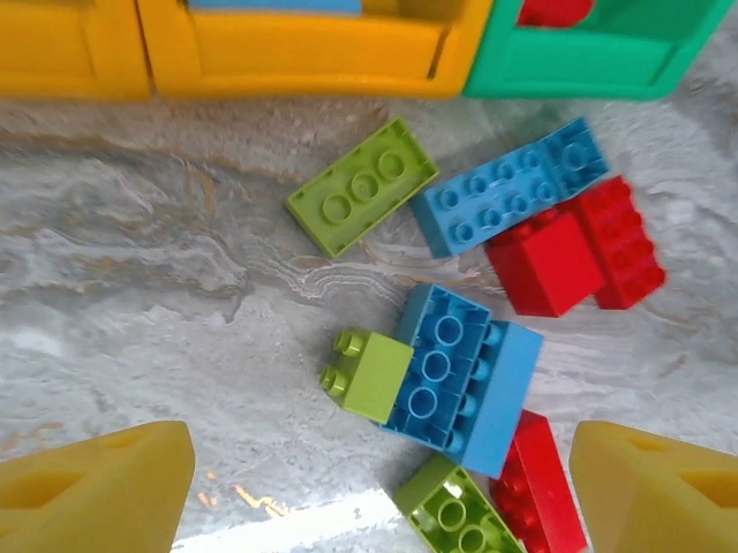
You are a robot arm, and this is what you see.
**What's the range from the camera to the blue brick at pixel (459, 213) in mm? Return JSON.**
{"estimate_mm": 201}

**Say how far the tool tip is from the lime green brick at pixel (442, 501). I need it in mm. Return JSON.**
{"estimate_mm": 118}

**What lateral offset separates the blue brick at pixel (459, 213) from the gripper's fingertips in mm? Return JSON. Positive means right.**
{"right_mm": 35}

